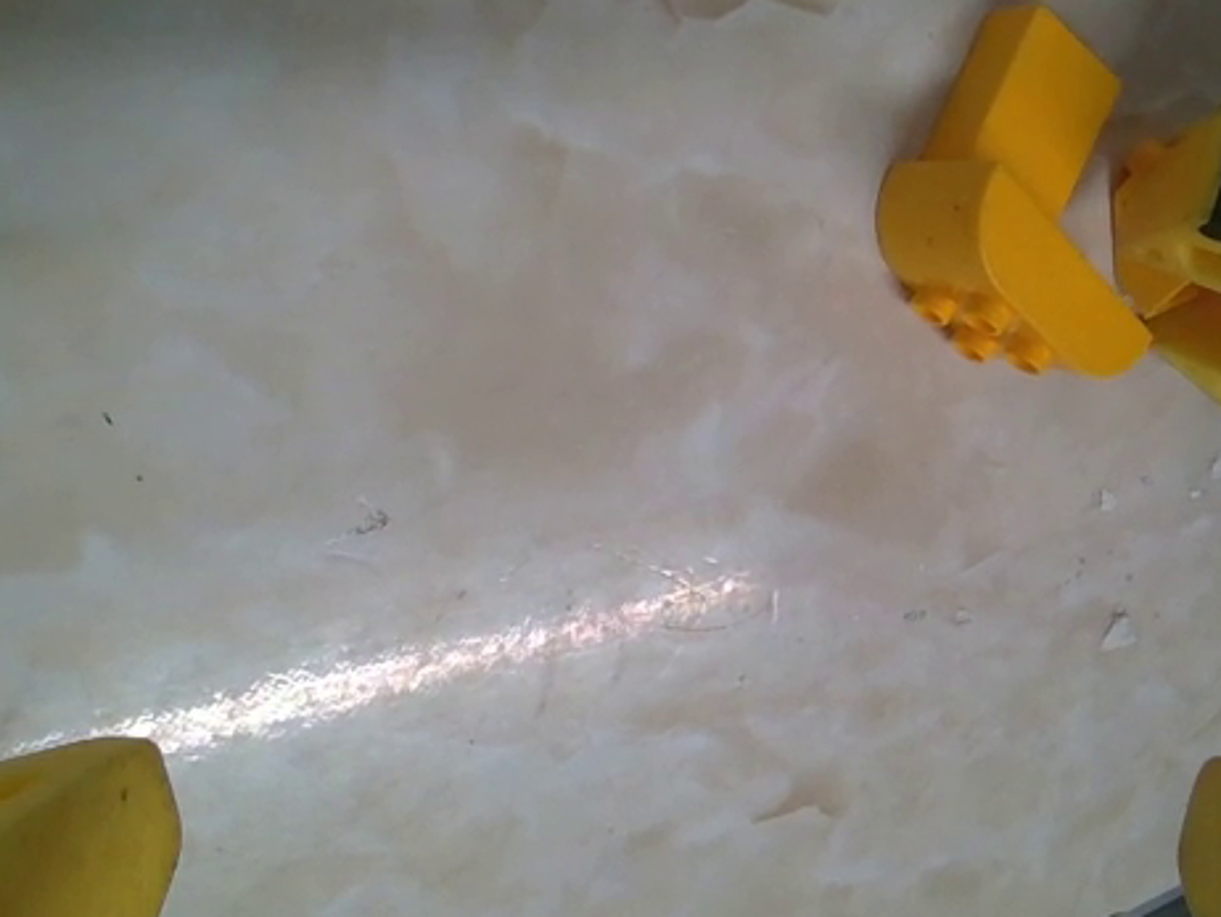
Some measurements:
If you kept only the pixel columns with index below width / 2, would the yellow legos still be visible?
Options: no | yes

no

The yellow legos never gets reached by a sideways scan starting at the image centre if the scan goes which way, left or right?
Options: right | left

left

